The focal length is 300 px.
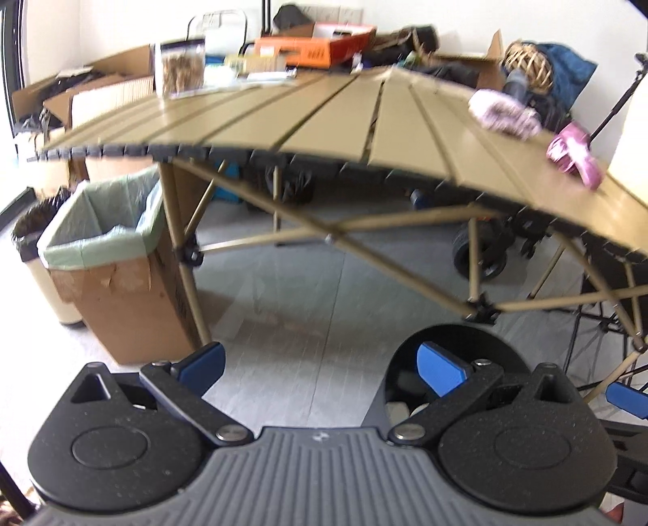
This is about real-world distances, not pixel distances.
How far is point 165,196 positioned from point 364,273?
0.61 m

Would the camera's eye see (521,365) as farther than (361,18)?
No

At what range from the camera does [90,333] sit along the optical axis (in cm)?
60.4

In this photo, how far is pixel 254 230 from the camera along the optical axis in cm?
95.6

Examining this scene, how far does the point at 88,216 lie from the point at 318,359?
58.9 cm

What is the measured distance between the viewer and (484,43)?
80.8cm

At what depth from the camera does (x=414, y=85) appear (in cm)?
58.6

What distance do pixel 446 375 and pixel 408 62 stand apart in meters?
0.86

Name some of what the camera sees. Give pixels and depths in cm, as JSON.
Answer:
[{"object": "bin", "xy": [458, 344], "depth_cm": 39.3}, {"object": "cardboard box", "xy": [122, 291], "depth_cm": 40.2}, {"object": "folding table", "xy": [365, 117], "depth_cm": 27.2}]

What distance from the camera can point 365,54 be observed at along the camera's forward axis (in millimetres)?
686

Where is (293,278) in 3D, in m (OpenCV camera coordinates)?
(-0.079, 0.020, 0.815)

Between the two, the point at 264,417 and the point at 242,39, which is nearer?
the point at 264,417

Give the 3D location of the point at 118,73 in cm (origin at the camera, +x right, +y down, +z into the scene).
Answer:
(-106.7, -103.2, 105.1)

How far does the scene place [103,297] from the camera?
0.41 m

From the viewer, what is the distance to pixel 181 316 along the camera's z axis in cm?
51.9

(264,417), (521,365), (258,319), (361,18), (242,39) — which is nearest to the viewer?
(521,365)

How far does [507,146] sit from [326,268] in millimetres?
619

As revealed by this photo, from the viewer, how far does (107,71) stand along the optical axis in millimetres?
1048
